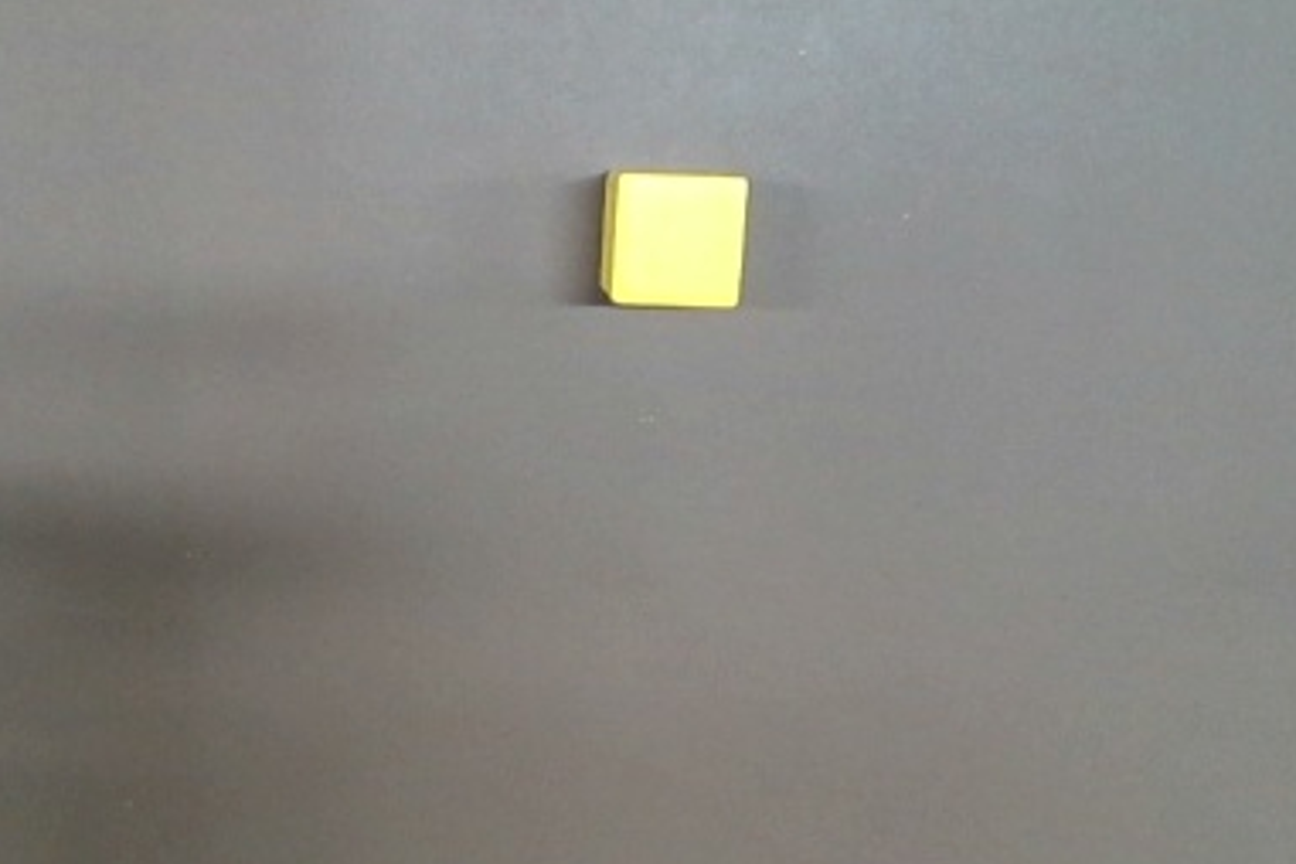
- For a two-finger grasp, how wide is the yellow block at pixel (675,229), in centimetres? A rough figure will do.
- Looks like 5cm.
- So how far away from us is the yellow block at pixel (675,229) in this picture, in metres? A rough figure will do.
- I'd estimate 0.51m.
